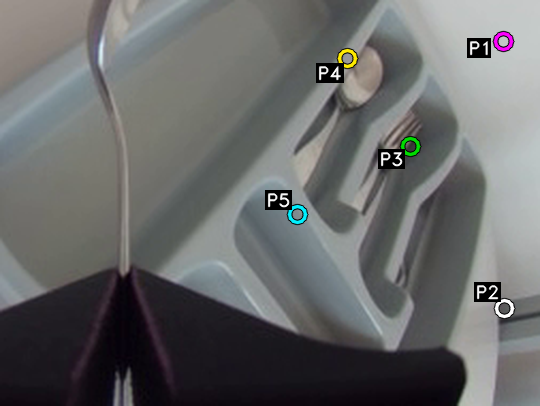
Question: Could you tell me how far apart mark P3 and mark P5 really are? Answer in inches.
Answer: 9.0

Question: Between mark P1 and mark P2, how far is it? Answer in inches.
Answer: 13.8

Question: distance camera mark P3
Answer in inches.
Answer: 16.4

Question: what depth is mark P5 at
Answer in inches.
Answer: 8.9

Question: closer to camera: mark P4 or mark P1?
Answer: mark P4

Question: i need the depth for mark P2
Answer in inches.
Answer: 23.3

